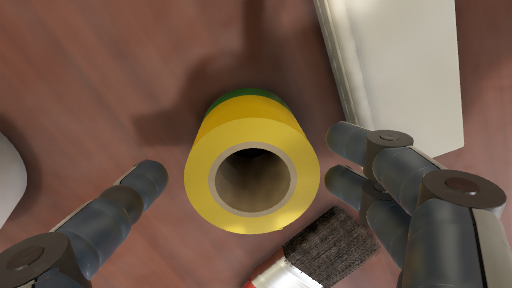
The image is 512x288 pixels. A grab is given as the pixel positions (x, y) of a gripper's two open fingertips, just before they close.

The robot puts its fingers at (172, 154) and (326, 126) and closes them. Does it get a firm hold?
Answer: Yes

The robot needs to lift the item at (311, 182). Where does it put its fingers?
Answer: [[176, 158], [324, 146]]

